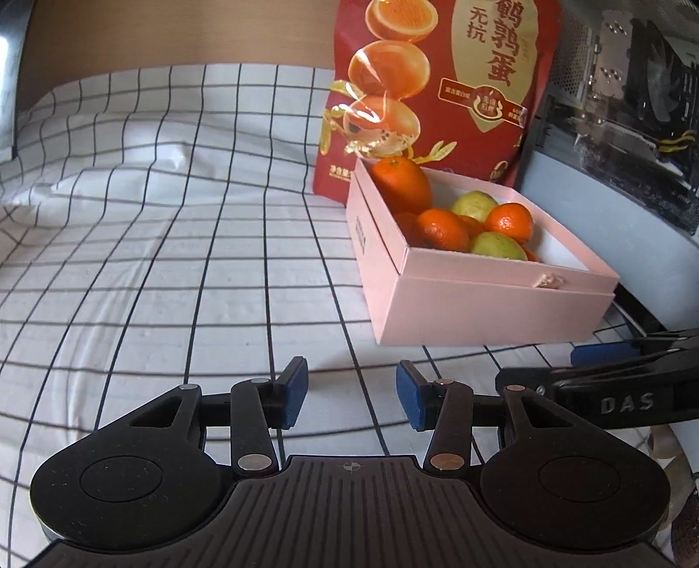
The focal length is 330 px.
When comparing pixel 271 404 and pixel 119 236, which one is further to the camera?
pixel 119 236

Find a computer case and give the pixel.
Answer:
(621, 114)

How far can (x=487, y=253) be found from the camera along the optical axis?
217mm

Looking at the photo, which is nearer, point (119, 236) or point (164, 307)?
point (164, 307)

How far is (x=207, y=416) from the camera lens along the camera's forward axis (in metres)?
0.08

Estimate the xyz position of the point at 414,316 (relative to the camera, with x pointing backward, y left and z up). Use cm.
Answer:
(-18.8, -3.7, -1.7)

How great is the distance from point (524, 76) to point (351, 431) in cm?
40.3

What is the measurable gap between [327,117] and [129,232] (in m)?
0.25

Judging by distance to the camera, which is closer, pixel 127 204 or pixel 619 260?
pixel 619 260

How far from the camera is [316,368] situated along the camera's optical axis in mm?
177

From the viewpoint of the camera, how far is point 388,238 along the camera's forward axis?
0.626 feet

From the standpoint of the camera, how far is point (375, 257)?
21.3cm

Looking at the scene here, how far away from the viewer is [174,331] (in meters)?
0.18

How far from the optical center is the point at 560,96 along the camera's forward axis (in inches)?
13.42

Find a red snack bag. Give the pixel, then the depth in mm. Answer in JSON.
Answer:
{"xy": [441, 88], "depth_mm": 294}

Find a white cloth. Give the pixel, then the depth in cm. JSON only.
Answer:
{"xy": [175, 245], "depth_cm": 25.5}

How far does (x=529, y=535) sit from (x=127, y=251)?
1.010 feet

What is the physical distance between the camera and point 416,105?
0.31 m

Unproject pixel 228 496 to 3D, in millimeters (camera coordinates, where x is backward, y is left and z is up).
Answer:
(-51, 24, -40)

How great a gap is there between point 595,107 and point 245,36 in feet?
1.52
